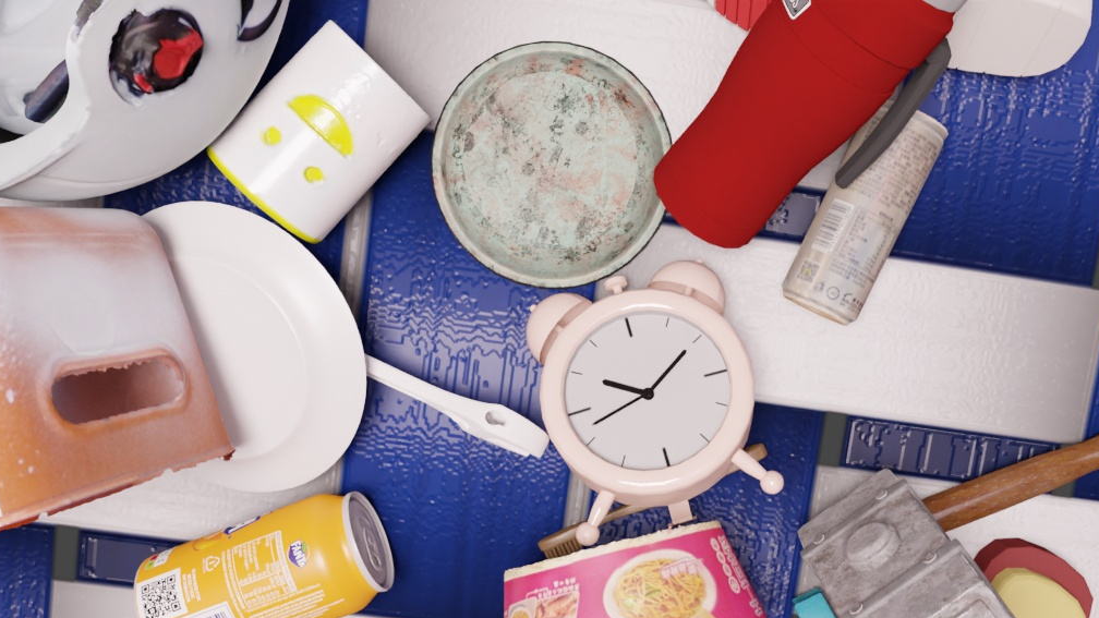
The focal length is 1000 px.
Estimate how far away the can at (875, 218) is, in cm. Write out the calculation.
Endpoints: (918, 111), (817, 314)
Real size ≈ 14.5 cm
Apparent size = √((918 − 817)² + (314 − 111)²) = 227 px
Distance from the camera = focal length × real size ÷ apparent size = 1000 × 14.5 ÷ 227 = 63.9 cm
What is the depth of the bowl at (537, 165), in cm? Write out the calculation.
Endpoints: (551, 41), (551, 288)
Real size ≈ 15.6 cm
Apparent size = 288 − 41 = 247 px
Distance from the camera = focal length × real size ÷ apparent size = 1000 × 15.6 ÷ 247 = 63.2 cm
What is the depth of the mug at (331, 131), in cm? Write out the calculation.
Endpoints: (379, 66), (253, 204)
Real size ≈ 11.3 cm
Apparent size = √((379 − 253)² + (204 − 66)²) = 187 px
Distance from the camera = focal length × real size ÷ apparent size = 1000 × 11.3 ÷ 187 = 60.4 cm
